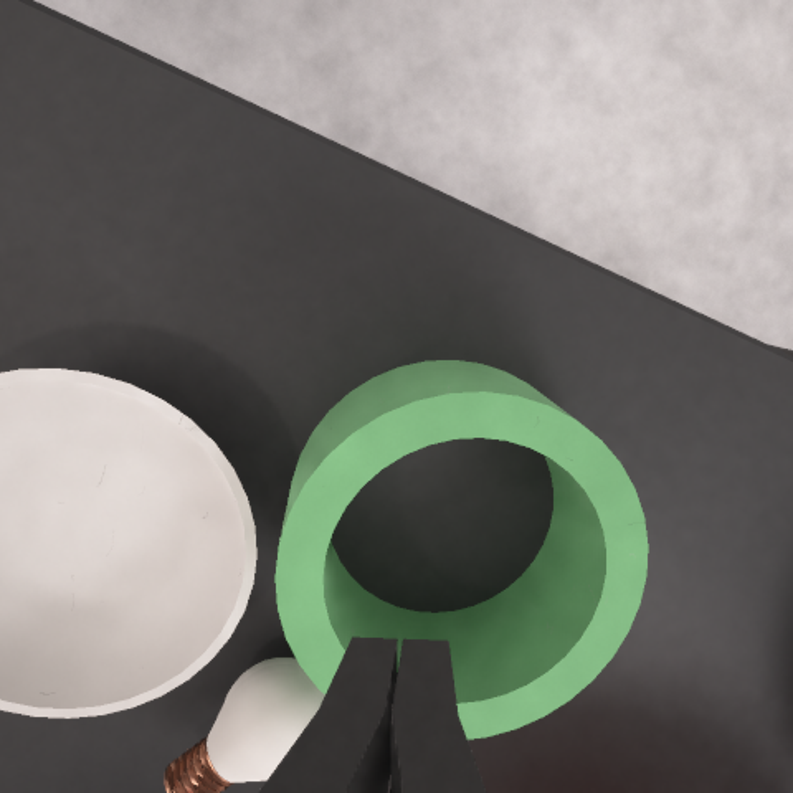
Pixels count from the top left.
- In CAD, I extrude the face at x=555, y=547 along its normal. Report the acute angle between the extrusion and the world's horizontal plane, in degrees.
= 0
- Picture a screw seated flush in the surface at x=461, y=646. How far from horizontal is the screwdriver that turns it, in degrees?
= 0
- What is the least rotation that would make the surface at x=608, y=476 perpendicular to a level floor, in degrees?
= 90
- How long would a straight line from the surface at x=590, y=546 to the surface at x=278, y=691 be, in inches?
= 4.0
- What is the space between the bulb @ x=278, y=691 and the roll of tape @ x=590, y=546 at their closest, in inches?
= 0.5
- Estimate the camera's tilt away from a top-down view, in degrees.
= 13
